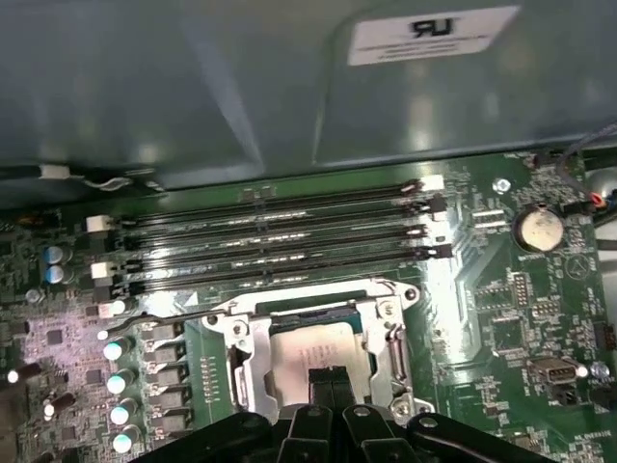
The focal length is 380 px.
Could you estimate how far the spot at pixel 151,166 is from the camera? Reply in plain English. That's 0.157 metres.
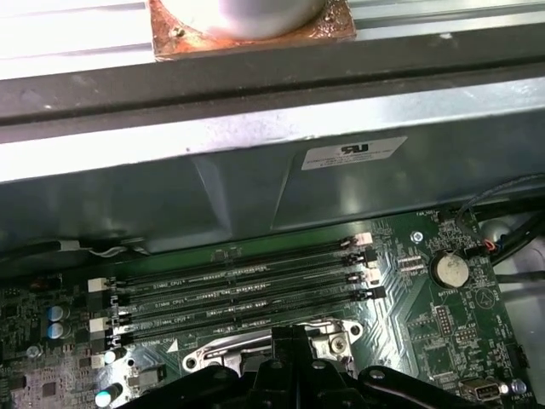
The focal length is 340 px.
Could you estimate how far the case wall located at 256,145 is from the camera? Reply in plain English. That's 0.059 metres.
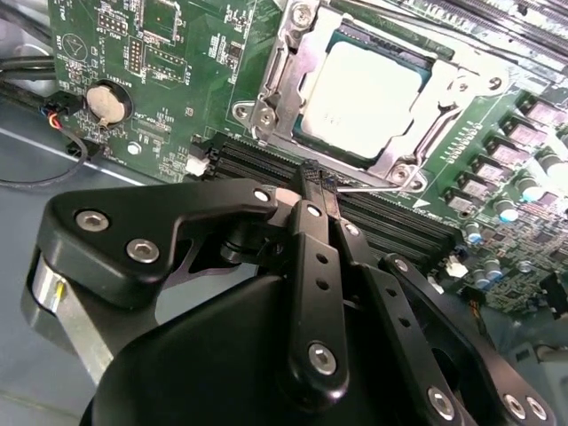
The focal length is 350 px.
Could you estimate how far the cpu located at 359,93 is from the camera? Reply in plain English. That's 0.146 metres.
